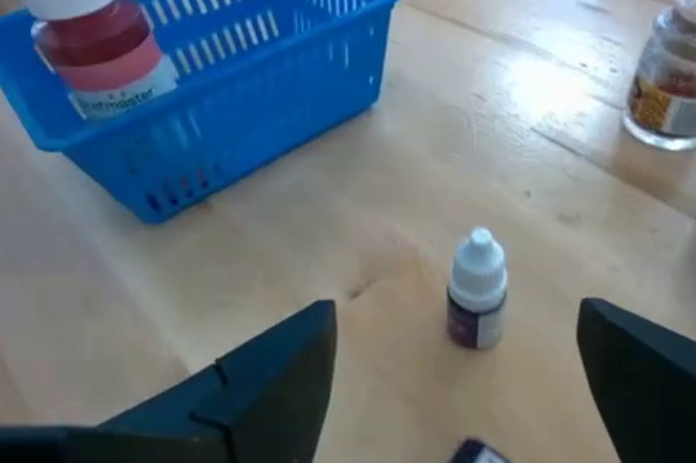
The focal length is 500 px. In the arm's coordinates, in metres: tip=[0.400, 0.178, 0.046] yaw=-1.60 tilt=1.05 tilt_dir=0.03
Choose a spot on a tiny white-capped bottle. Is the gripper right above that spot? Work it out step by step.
Tiny white-capped bottle: at (475, 288)
Where the gripper would land: (476, 421)
Error right in the picture ≈ 0.001 m
Error up in the picture ≈ 0.027 m
Picture right, in the arm's axes = (cos(yaw), sin(yaw)) = (cos(-1.60), sin(-1.60)) = (-0.029, -1.000)
Picture up, in the arm's axes = (-sin(yaw), cos(yaw)) = (1.000, -0.029)
Move = error right × picture right + error up × picture up = 0.001 × (-0.029, -1.000) + 0.027 × (1.000, -0.029) = (0.027, -0.002) m
Target = tip + move = (0.400, 0.178) + (0.027, -0.002) = (0.427, 0.176) m
Length of the move = √(0.027² + (-0.002)²) = 0.027 m
Lined up (within 0.02 m)? 0.027 ≥ 0.02, so no
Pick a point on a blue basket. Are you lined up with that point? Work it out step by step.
Blue basket: at (262, 80)
Where the gripper would land: (476, 421)
Error right in the picture ≈ -0.076 m
Error up in the picture ≈ 0.119 m
Picture right, in the arm's axes = (cos(yaw), sin(yaw)) = (cos(-1.60), sin(-1.60)) = (-0.029, -1.000)
Picture up, in the arm's axes = (-sin(yaw), cos(yaw)) = (1.000, -0.029)
Move = error right × picture right + error up × picture up = -0.076 × (-0.029, -1.000) + 0.119 × (1.000, -0.029) = (0.121, 0.073) m
Target = tip + move = (0.400, 0.178) + (0.121, 0.073) = (0.521, 0.251) m
Length of the move = √(0.121² + 0.073²) = 0.141 m
Lined up (within 0.02 m)? 0.141 ≥ 0.02, so no
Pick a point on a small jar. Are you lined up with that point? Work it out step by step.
Small jar: at (687, 68)
Where the gripper would land: (476, 421)
Error right in the picture ≈ 0.093 m
Error up in the picture ≈ 0.126 m
Picture right, in the arm's axes = (cos(yaw), sin(yaw)) = (cos(-1.60), sin(-1.60)) = (-0.029, -1.000)
Picture up, in the arm's axes = (-sin(yaw), cos(yaw)) = (1.000, -0.029)
Move = error right × picture right + error up × picture up = 0.093 × (-0.029, -1.000) + 0.126 × (1.000, -0.029) = (0.123, -0.097) m
Target = tip + move = (0.400, 0.178) + (0.123, -0.097) = (0.523, 0.081) m
Length of the move = √(0.123² + (-0.097)²) = 0.157 m
Lined up (within 0.02 m)? 0.157 ≥ 0.02, so no
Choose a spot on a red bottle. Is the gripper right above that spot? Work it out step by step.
Red bottle: at (87, 36)
Where the gripper would land: (476, 421)
Error right in the picture ≈ -0.116 m
Error up in the picture ≈ 0.096 m
Picture right, in the arm's axes = (cos(yaw), sin(yaw)) = (cos(-1.60), sin(-1.60)) = (-0.029, -1.000)
Picture up, in the arm's axes = (-sin(yaw), cos(yaw)) = (1.000, -0.029)
Move = error right × picture right + error up × picture up = -0.116 × (-0.029, -1.000) + 0.096 × (1.000, -0.029) = (0.099, 0.113) m
Target = tip + move = (0.400, 0.178) + (0.099, 0.113) = (0.499, 0.291) m
Length of the move = √(0.099² + 0.113²) = 0.150 m
Lined up (within 0.02 m)? 0.150 ≥ 0.02, so no
